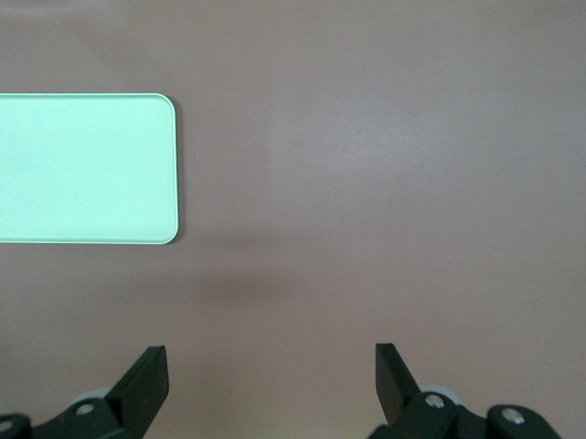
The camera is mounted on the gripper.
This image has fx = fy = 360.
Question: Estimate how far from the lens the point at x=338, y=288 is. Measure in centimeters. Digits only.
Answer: 64.7

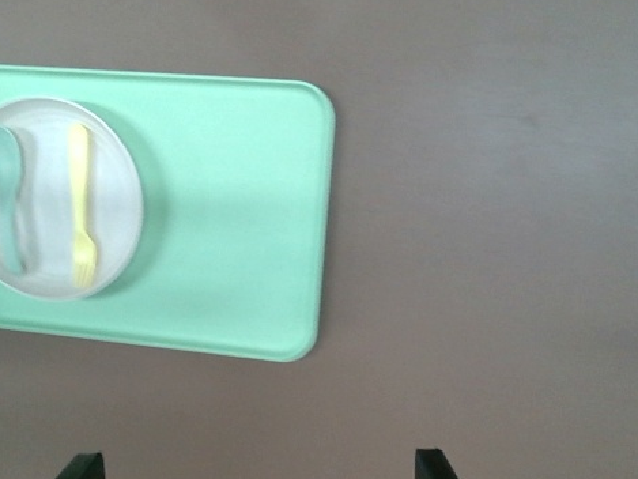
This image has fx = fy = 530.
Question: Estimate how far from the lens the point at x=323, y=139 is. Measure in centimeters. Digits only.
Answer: 49.0

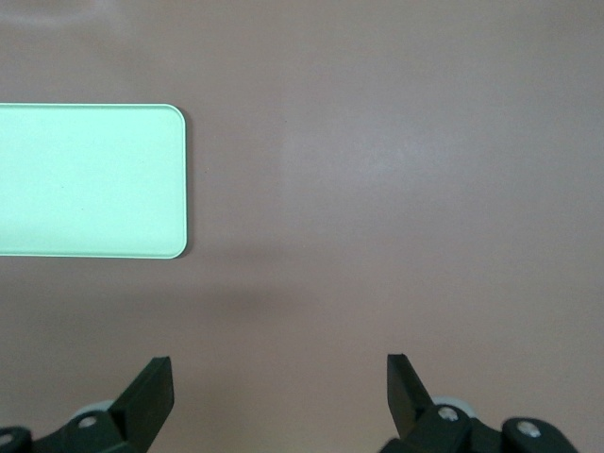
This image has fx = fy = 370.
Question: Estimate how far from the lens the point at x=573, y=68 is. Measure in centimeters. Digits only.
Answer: 59.5

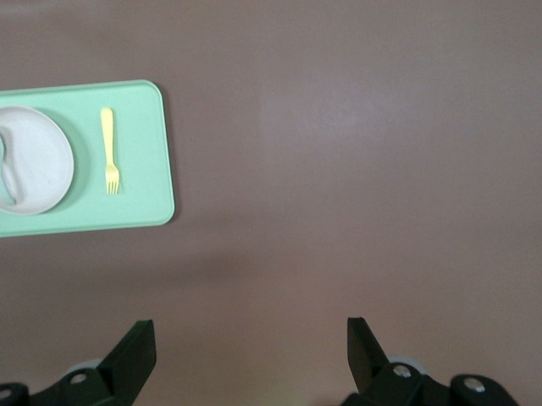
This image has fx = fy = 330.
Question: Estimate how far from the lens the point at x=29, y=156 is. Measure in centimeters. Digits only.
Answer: 60.6

